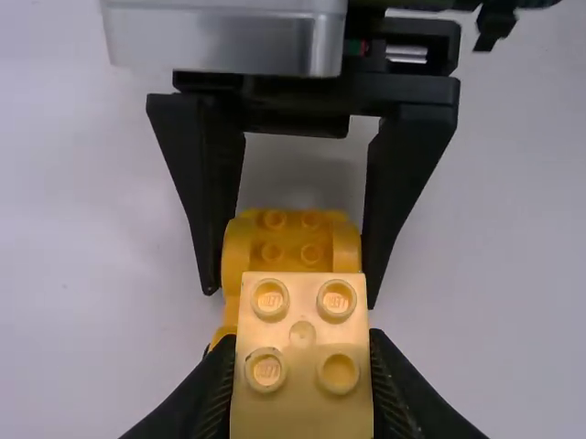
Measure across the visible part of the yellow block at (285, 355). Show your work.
Real size ≈ 3.1 cm
Edge pixels: (236, 355), (369, 355)
Size in the image = 369 − 236 = 133 px
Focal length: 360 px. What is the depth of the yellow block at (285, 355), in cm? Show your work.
Depth = focal length × real size ÷ size in the image = 360 × 3.1 ÷ 133 = 8.4 cm
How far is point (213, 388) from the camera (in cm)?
6.6
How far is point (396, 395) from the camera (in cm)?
6.3
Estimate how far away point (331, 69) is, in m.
0.082
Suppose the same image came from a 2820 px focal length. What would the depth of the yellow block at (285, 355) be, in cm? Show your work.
Depth = focal length × real size ÷ size in the image = 2820 × 3.1 ÷ 133 = 65.7 cm
